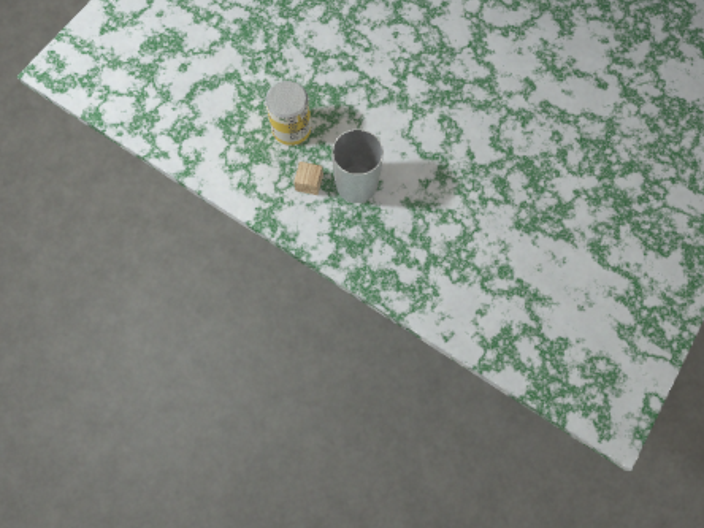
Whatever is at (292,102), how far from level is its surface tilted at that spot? ~1 degree
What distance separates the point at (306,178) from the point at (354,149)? ~3.8 inches
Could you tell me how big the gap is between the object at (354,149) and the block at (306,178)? ~0.9 inches
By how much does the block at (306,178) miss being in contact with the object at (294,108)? ~2.1 inches
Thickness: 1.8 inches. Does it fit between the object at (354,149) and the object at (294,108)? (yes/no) yes
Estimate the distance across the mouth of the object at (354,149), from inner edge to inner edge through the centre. ~3.2 inches
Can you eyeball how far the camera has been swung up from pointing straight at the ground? ~17 degrees
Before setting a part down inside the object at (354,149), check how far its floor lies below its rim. ~5.0 inches
